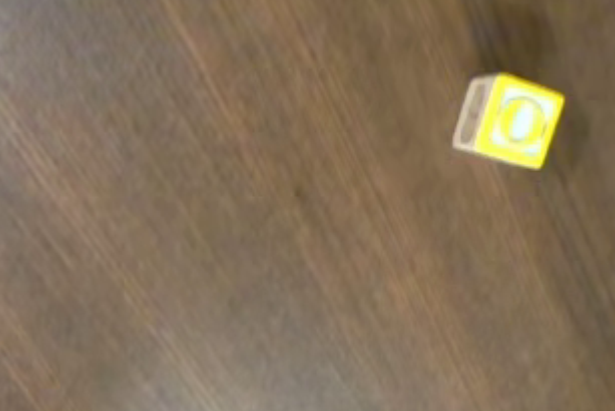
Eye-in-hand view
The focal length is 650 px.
What would you say the width of the yellow-faced cube at (x=511, y=109) is?
a: 0.085 m b: 0.039 m c: 0.184 m
b
